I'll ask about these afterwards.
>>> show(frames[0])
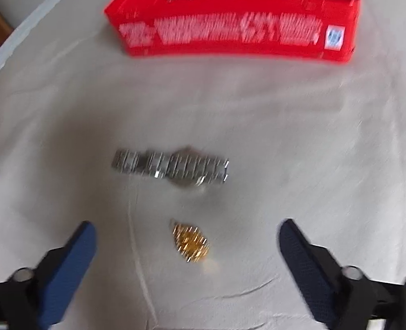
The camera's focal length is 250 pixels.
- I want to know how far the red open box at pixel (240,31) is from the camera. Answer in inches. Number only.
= 7.8
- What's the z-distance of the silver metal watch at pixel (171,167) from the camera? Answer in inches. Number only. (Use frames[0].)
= 7.2
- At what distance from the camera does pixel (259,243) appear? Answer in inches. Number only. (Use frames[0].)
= 6.0
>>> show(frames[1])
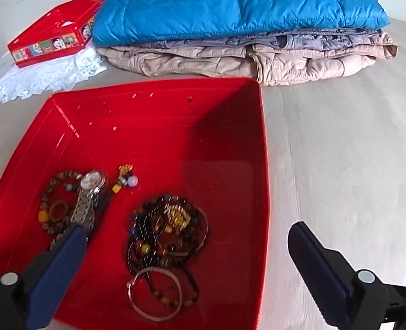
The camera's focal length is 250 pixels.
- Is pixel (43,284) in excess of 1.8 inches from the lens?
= yes
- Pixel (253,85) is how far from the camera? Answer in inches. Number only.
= 8.7
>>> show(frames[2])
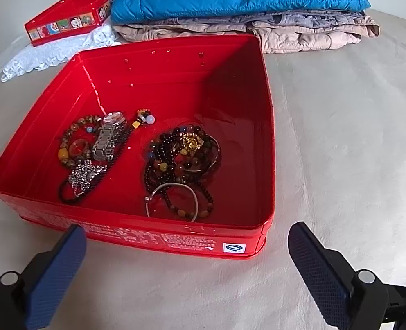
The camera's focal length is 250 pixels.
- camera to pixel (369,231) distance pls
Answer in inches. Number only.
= 7.1
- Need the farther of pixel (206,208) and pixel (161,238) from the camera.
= pixel (206,208)
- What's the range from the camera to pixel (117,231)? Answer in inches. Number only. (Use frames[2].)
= 6.7
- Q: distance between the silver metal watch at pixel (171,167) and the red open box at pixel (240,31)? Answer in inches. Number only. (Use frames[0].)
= 5.2
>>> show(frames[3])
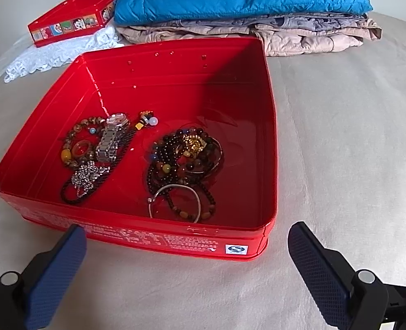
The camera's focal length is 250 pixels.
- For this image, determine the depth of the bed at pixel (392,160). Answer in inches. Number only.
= 8.7
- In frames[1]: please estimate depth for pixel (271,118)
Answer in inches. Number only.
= 11.0
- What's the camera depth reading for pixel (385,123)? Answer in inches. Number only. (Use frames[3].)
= 9.9
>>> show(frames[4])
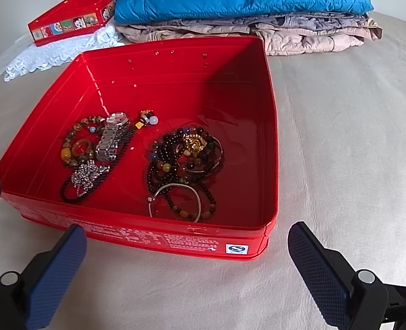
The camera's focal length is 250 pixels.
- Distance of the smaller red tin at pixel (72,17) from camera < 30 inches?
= yes
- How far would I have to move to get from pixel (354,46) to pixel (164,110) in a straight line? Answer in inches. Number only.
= 14.1
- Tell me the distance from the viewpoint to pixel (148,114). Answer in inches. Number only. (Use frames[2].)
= 10.9
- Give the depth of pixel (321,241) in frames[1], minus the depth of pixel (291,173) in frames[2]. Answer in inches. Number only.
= -1.3
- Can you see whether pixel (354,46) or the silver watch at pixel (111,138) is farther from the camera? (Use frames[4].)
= pixel (354,46)
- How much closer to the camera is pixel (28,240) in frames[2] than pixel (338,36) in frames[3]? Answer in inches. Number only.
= 4.9
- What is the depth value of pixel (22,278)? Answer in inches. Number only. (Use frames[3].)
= 2.4
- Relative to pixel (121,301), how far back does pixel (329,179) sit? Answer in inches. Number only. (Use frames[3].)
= 1.8
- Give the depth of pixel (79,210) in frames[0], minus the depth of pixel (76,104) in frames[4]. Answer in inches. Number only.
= -4.3
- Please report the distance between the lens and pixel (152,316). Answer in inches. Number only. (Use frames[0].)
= 5.8
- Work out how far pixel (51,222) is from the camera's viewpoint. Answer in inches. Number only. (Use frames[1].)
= 9.0
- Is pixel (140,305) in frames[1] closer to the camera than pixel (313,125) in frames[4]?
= yes
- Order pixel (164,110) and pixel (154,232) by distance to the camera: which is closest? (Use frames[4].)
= pixel (154,232)
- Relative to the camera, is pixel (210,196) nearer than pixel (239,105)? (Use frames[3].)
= yes
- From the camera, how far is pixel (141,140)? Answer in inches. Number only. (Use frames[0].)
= 8.3
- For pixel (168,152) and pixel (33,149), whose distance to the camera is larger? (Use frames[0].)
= pixel (33,149)
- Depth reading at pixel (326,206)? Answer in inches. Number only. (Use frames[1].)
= 8.3
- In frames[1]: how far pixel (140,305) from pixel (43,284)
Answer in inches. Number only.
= 5.6
